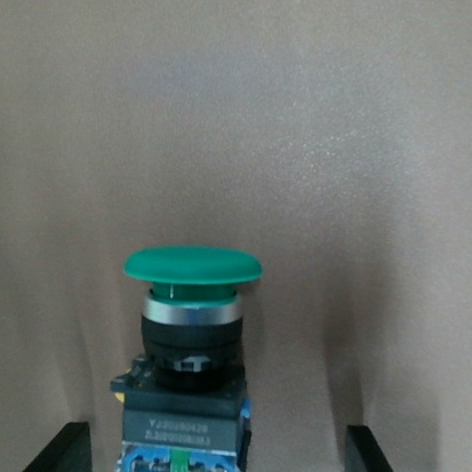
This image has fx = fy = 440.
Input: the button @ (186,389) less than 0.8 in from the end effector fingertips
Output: No
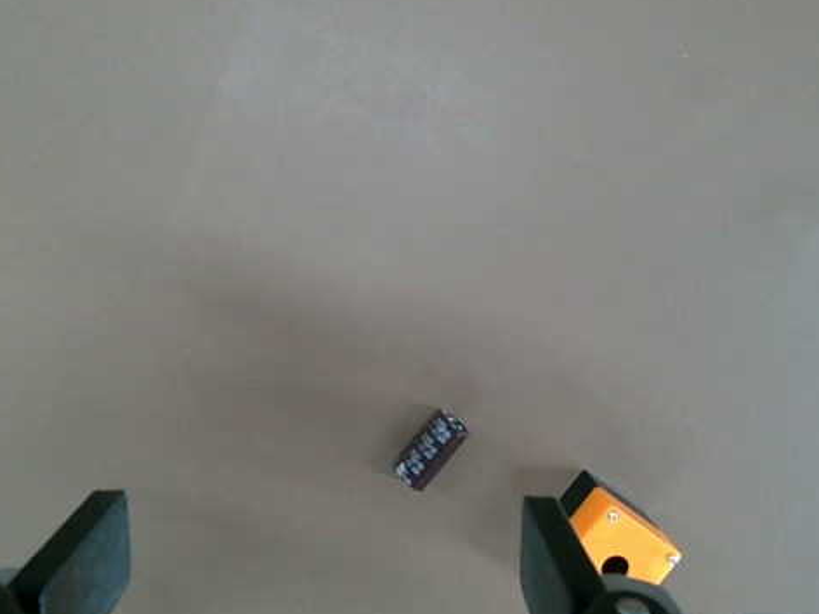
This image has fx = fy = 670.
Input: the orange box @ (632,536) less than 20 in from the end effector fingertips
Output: Yes
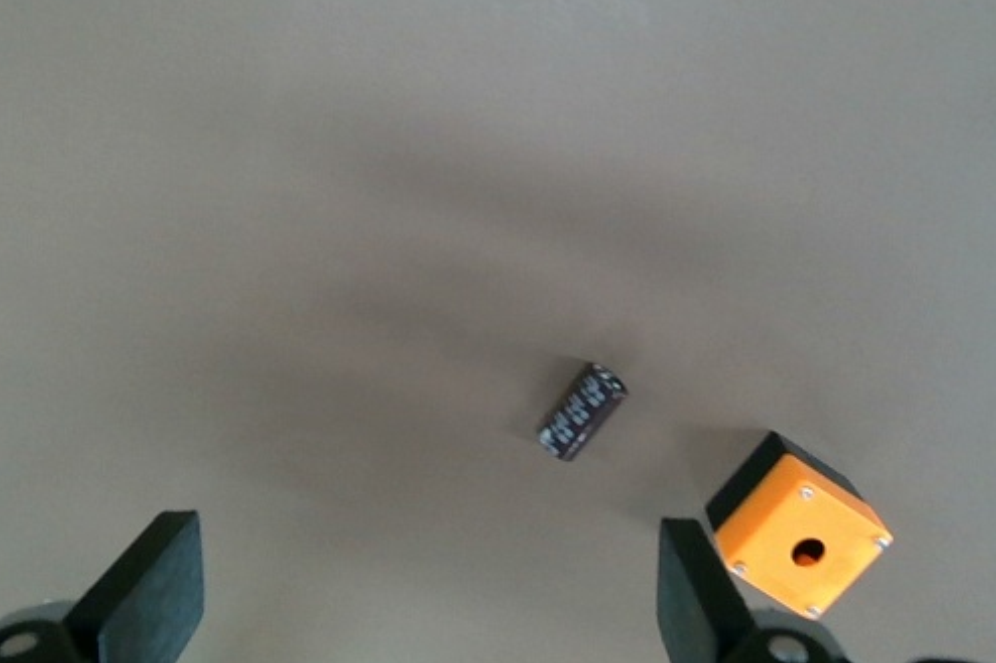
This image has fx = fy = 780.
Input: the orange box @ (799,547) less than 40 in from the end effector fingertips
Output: Yes
